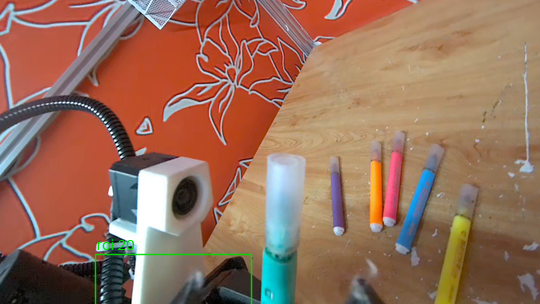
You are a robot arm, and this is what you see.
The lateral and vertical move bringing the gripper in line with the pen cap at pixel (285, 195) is 5 mm to the right and 19 mm up.
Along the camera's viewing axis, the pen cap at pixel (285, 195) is 109 mm out.
